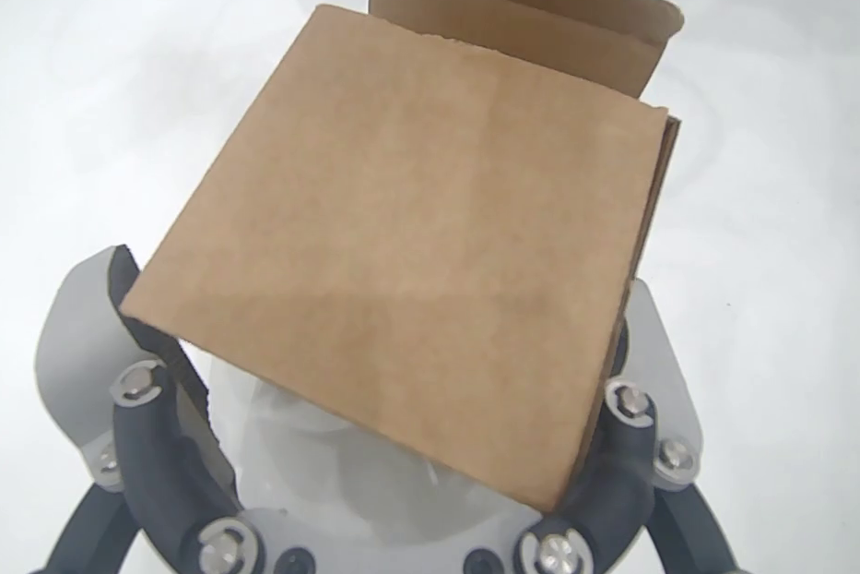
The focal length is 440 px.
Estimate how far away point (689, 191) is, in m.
0.171
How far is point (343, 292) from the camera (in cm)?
7.9
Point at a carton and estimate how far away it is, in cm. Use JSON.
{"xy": [422, 255], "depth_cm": 8.1}
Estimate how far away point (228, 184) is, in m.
0.088
